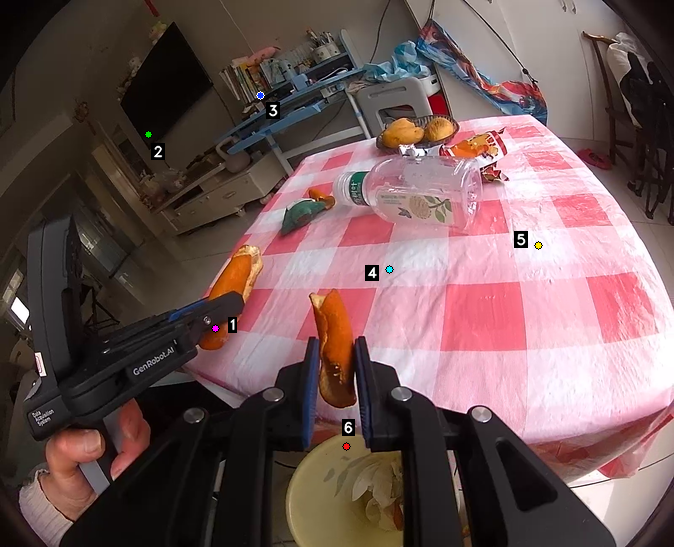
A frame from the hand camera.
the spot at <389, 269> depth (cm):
21.0
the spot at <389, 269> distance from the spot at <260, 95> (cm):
153.0
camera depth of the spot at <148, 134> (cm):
166.4
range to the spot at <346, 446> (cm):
30.0
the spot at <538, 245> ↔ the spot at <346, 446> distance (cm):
32.2
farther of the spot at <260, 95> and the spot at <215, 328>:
spot at <260, 95>
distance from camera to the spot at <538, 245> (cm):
15.5
